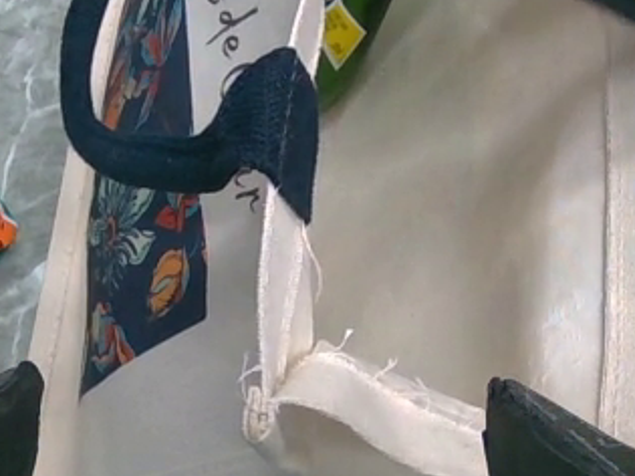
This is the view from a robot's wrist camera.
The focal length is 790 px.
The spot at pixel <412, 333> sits 360 mm from the camera.
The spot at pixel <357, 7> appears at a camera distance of 417 mm.
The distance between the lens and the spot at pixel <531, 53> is 370 mm.
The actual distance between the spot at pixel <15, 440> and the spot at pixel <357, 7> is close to 331 mm.
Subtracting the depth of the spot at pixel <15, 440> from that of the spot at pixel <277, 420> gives 42 mm.
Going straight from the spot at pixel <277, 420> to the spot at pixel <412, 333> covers 193 mm.
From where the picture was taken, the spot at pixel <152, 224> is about 304 mm away.
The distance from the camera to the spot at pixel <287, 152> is 188 mm.
